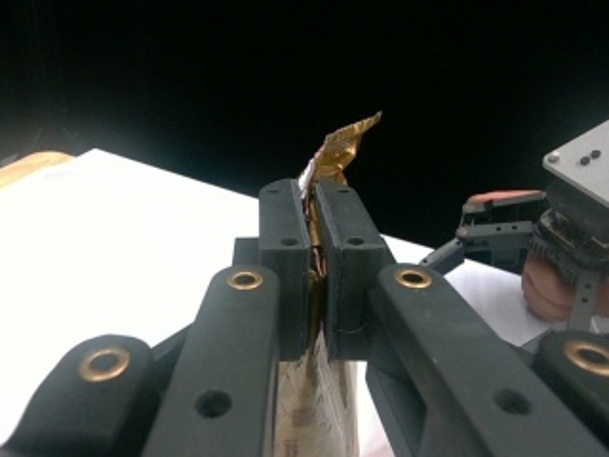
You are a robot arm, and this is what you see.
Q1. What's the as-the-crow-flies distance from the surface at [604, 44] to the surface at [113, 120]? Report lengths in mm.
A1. 1215

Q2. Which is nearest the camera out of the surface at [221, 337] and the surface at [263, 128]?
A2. surface at [221, 337]

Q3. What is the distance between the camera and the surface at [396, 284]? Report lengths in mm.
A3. 76

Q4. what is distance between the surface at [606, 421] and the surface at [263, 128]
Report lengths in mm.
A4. 1041

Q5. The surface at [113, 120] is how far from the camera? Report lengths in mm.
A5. 1241

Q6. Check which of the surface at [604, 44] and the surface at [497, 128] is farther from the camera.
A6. surface at [497, 128]

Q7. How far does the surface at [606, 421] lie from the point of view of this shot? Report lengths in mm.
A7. 52

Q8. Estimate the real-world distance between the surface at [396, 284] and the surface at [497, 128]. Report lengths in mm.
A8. 882

